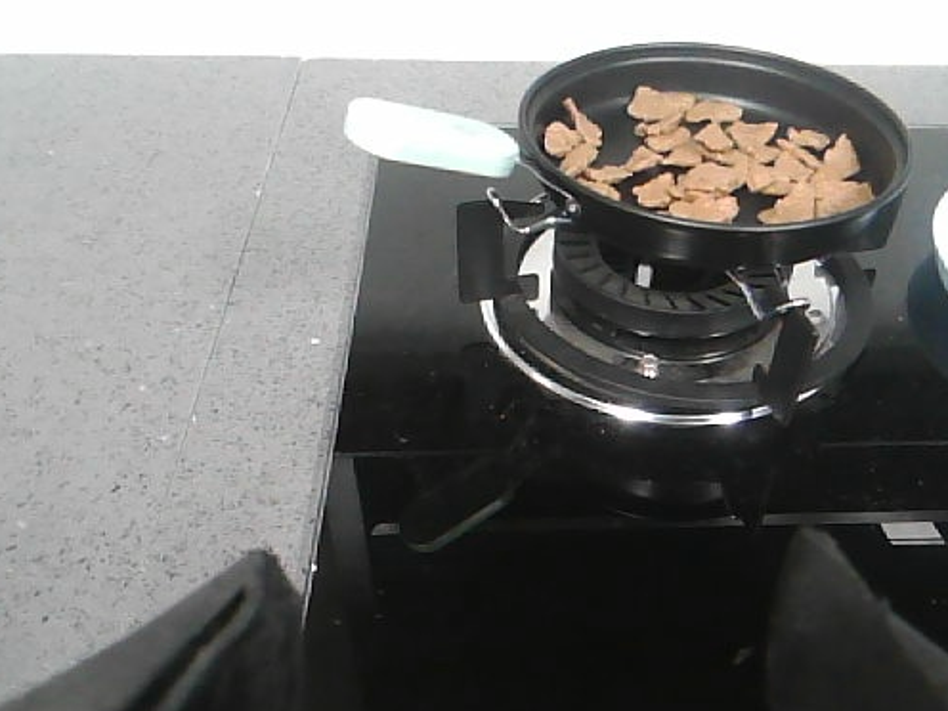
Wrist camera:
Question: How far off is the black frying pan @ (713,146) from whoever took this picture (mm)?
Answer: Estimated at 410 mm.

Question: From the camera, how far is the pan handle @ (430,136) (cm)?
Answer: Approximately 32.7 cm.

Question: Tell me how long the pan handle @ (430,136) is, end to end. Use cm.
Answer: It's about 6.2 cm long.

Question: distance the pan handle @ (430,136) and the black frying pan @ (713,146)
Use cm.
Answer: approx 14.1 cm

